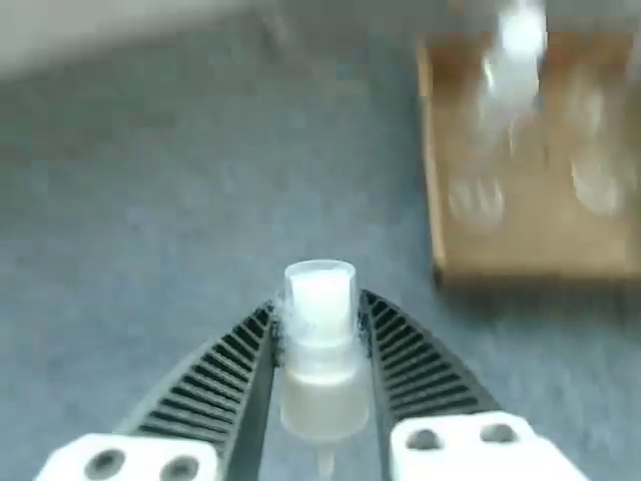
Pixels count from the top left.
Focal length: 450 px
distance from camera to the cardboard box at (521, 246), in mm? 288 millimeters
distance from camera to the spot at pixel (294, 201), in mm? 327 millimeters
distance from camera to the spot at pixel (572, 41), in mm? 295 millimeters
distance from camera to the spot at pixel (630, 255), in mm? 275 millimeters
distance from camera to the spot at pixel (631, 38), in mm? 286 millimeters
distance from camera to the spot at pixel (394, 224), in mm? 308 millimeters
